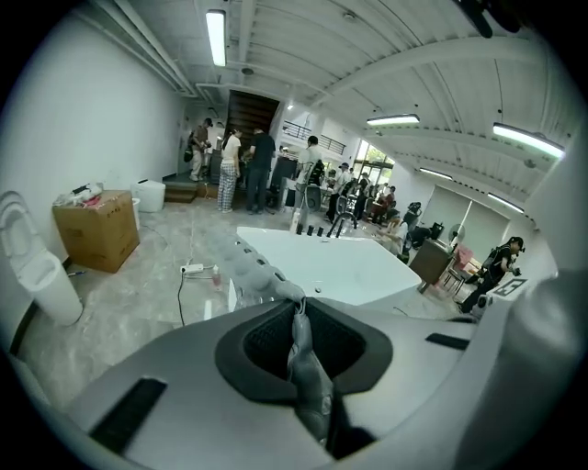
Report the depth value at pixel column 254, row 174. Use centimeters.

about 242.2 centimeters

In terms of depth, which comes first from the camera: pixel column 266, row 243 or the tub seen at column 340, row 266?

pixel column 266, row 243

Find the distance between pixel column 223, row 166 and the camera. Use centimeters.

about 213.6 centimeters

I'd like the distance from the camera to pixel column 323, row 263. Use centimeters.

about 123.4 centimeters

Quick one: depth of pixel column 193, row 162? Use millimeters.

about 2726 millimeters

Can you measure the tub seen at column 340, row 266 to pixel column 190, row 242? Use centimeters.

about 174.4 centimeters

